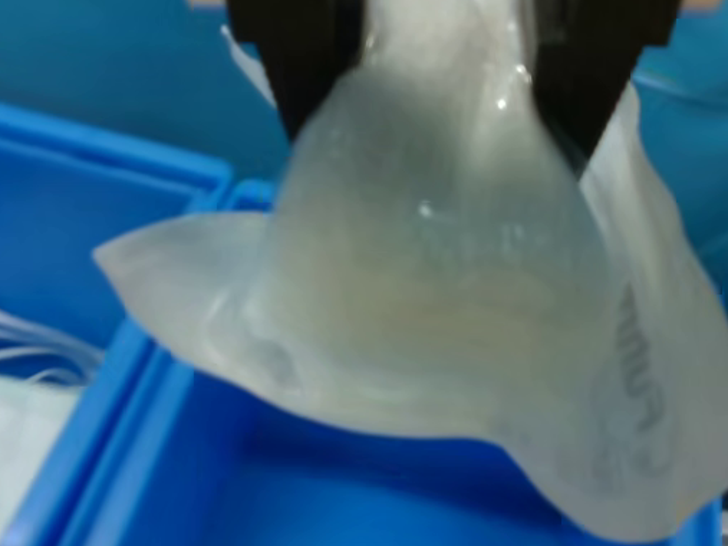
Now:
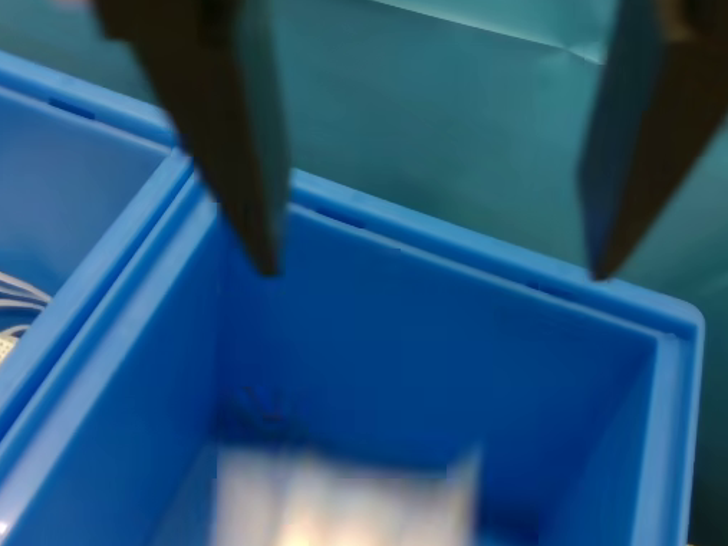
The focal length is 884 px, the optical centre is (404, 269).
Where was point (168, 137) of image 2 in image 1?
[193, 177]
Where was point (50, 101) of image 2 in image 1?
[73, 152]
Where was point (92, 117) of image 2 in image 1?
[115, 164]
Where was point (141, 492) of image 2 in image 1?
[196, 520]
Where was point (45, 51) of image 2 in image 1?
[24, 93]
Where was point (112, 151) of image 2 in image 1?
[134, 195]
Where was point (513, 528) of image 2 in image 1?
[542, 510]
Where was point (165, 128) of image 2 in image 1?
[186, 168]
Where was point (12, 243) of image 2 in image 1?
[31, 291]
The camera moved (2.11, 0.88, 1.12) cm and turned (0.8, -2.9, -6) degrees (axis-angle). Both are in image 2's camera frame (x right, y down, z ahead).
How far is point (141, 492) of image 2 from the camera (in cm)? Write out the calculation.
In image 1: (196, 520)
Lens distortion: small
Corrected for the turn = (196, 520) rotated by (-0.8, 2.9, 6) degrees = (216, 510)
Parallax in x = 216 - 141 = 75 px
Pixels from centre = 216 - 404 = -188 px
Depth = (focal length * move right - pixels from centre * move ahead) / parallax = (884 * 2.11 - (-188) * 1.12) / 75 = (1865.24 - (-210.56)) / 75 = 2075.8 / 75 = 27.7 cm
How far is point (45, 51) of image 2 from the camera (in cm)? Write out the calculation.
In image 1: (24, 93)
Lens distortion: small
Corrected for the turn = (24, 93) rotated by (-0.8, 2.9, 6) degrees = (96, 74)
Parallax in x = 96 - 45 = 51 px
Pixels from centre = 96 - 404 = -308 px
Depth = (focal length * move right - pixels from centre * move ahead) / parallax = (884 * 2.11 - (-308) * 1.12) / 51 = (1865.24 - (-344.96)) / 51 = 2210.2 / 51 = 43.3 cm
